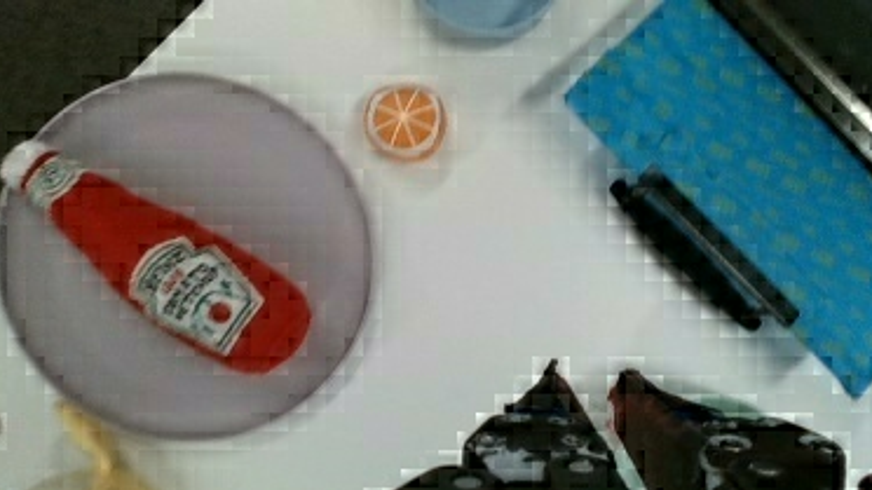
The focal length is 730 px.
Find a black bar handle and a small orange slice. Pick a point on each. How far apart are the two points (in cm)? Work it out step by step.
Black bar handle: at (702, 252), depth: about 51.7 cm
Small orange slice: at (404, 118), depth: about 52.1 cm
Gap across the image: about 23.2 cm
Depth gap = 52.1 - 51.7 = 0.4 cm
Total distance = sqrt(gap across the image^2 + depth gap^2) = sqrt(23.2^2 + 0.4^2) = 23.2 cm
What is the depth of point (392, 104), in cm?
52.5
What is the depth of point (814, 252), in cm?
51.0
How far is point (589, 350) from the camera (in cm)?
53.4
